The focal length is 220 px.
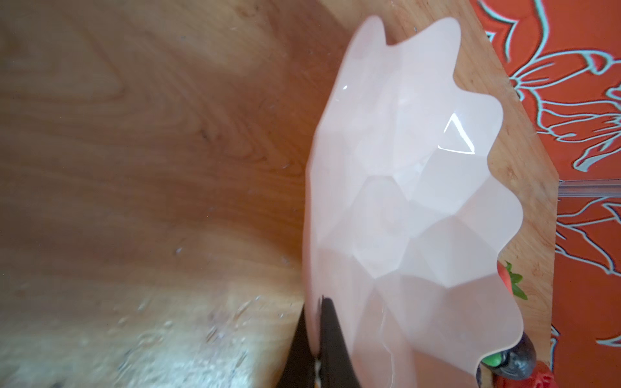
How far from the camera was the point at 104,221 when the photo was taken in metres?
0.10

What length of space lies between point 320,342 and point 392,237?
0.462ft

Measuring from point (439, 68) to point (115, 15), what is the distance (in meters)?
0.20

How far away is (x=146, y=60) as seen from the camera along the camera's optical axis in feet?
0.35

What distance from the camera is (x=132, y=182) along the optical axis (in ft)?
0.34

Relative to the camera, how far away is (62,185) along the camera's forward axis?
3.55 inches

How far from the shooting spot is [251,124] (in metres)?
0.13

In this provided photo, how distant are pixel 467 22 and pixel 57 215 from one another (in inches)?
17.93

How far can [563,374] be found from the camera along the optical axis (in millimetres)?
536

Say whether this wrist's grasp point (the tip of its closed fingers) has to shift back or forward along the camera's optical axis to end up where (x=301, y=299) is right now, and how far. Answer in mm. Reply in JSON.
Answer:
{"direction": "forward", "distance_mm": 56}

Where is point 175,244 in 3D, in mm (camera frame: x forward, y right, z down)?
(111, -71, 27)

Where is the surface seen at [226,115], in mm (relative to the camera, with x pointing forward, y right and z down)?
(126, -51, -40)

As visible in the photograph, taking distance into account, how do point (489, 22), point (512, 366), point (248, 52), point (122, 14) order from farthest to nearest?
point (489, 22)
point (512, 366)
point (248, 52)
point (122, 14)

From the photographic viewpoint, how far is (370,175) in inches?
6.99

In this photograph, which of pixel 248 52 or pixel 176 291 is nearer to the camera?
pixel 176 291

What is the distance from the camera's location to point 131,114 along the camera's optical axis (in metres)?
0.10

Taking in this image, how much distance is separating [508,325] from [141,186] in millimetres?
270

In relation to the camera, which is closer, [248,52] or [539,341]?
[248,52]

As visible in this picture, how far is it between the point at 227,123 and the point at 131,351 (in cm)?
11.5

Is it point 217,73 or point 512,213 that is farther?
point 512,213

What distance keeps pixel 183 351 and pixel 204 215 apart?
0.07 m

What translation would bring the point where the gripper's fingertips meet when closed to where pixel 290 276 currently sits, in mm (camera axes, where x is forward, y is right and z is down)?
(51, -16, 5)

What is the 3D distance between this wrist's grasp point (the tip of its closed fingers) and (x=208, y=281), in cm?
6.3

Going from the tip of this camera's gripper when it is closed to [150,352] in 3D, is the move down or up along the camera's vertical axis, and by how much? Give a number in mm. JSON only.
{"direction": "down", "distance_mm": 24}

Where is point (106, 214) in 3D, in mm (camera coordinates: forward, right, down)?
(97, -93, 11)

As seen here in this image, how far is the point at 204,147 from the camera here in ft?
0.39

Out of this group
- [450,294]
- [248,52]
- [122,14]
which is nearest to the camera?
[122,14]
